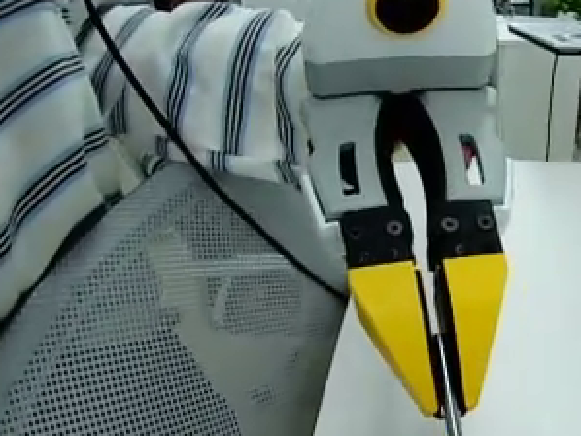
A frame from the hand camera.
Operator: How far apart, point to point, are the point at (x=241, y=427) and the point at (x=461, y=403)? Use m. A rough figure will do.
Robot: 0.19 m.
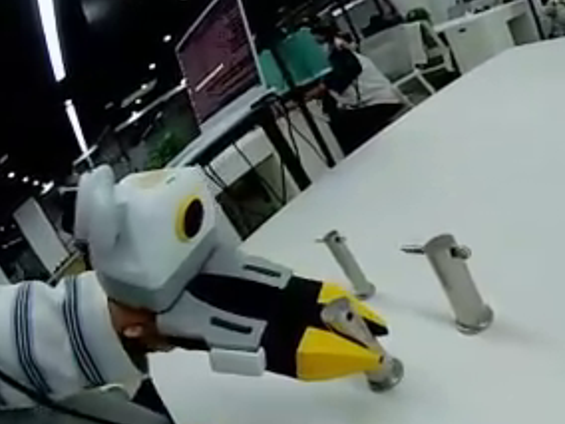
Operator: How far apart, point to point, are the point at (x=488, y=100) and the point at (x=396, y=106)? Use m. A rough figure will do.
Robot: 1.78 m.
